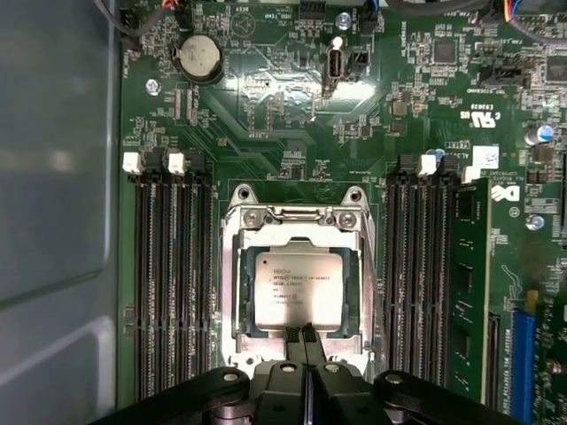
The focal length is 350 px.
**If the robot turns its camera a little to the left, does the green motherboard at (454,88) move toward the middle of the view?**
no

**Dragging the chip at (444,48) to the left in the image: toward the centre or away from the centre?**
toward the centre

